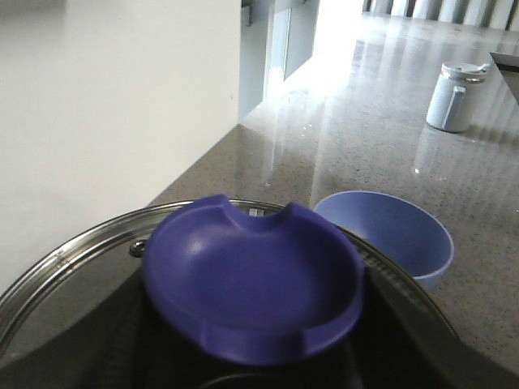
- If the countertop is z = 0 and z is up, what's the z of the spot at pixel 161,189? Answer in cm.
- around 0.0 centimetres
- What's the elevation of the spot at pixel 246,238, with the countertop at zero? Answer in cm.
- around 24.9 centimetres
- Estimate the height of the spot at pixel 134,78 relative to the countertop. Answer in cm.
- around 17.7 centimetres
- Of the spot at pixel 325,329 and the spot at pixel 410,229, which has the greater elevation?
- the spot at pixel 325,329
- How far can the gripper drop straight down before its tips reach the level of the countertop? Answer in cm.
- around 23.9 centimetres
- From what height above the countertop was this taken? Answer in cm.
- around 32.7 centimetres
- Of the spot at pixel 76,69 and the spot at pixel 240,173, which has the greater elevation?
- the spot at pixel 76,69
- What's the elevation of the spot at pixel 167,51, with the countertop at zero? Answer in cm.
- around 19.2 centimetres
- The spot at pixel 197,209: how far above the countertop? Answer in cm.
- around 25.6 centimetres
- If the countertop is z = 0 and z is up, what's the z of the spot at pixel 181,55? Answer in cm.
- around 18.1 centimetres
